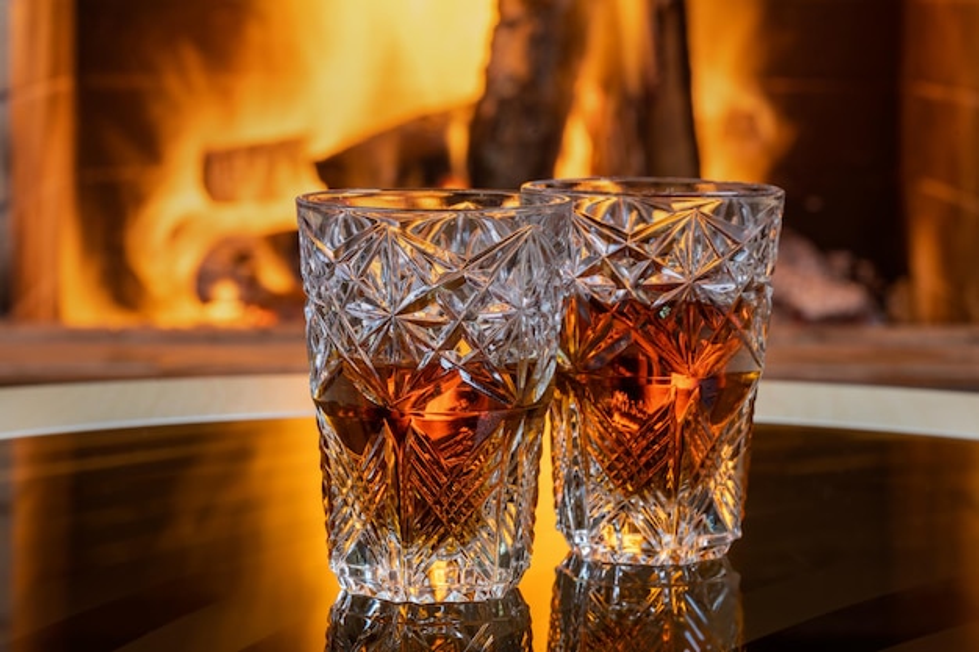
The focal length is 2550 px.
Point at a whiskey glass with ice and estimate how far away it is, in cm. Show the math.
Position in the image: (432, 380)
Edges: (429, 599), (432, 189)
Span in the image = sqrt((432 - 429)**2 + (599 - 189)**2) = 410 px
True span ~ 10.5 cm
Distance = focal length * true span / span in the image = 2550 * 10.5 / 410 = 65.3 cm
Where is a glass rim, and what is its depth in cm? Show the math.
Position in the image: (421, 194)
Edges: (296, 197), (568, 200)
Span in the image = sqrt((568 - 296)**2 + (200 - 197)**2) = 272 px
True span ~ 7.2 cm
Distance = focal length * true span / span in the image = 2550 * 7.2 / 272 = 67.5 cm
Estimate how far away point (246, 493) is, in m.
0.766
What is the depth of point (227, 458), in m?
0.820
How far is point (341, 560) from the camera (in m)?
0.662
